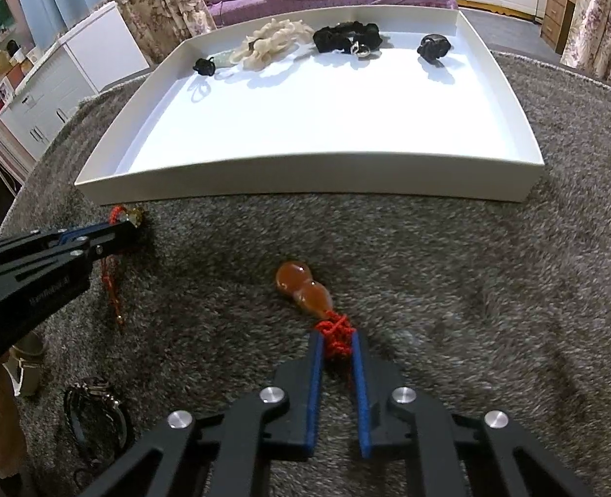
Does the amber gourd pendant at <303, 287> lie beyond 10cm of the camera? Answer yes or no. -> Yes
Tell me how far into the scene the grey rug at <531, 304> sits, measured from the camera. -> That's 11.5cm.
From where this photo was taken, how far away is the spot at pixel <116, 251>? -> 16.6cm, roughly.
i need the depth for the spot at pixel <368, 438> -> 6.4cm or so.
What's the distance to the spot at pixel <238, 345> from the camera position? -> 14.1cm or so.
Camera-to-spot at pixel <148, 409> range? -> 13.2cm.
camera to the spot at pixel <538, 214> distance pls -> 13.5cm, roughly.
